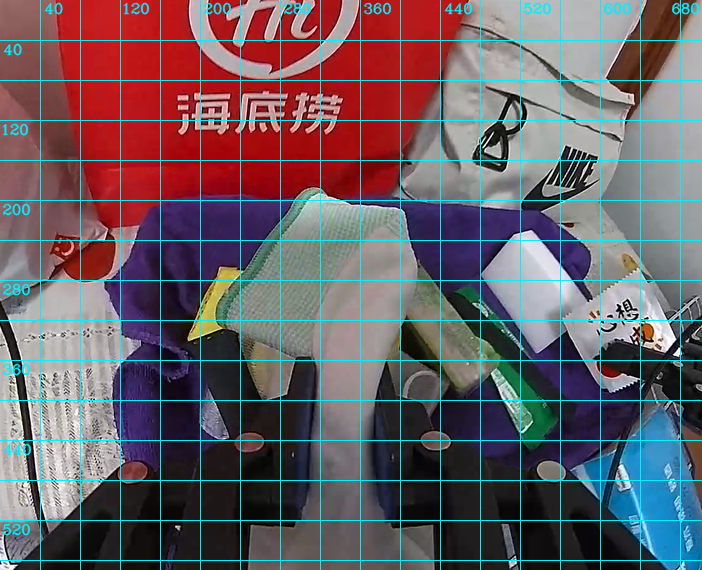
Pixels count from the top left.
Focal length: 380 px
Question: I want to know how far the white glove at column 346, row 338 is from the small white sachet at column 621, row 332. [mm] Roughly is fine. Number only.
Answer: 184

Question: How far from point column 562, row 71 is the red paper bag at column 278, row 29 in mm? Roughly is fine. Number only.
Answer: 262

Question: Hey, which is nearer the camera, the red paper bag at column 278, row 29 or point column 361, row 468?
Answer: point column 361, row 468

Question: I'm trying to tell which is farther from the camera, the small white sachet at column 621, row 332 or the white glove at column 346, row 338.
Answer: small white sachet

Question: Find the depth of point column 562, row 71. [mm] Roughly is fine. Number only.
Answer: 265

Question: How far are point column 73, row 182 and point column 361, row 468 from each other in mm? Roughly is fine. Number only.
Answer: 259

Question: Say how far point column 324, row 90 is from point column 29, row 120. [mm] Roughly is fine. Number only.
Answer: 184

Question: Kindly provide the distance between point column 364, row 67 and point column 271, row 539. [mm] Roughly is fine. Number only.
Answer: 224

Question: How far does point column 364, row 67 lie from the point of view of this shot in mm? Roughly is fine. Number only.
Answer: 192

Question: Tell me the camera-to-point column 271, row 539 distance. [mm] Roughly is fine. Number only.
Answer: 87

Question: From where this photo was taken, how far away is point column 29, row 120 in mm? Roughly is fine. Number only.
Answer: 150

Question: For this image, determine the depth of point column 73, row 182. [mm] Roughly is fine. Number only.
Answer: 208

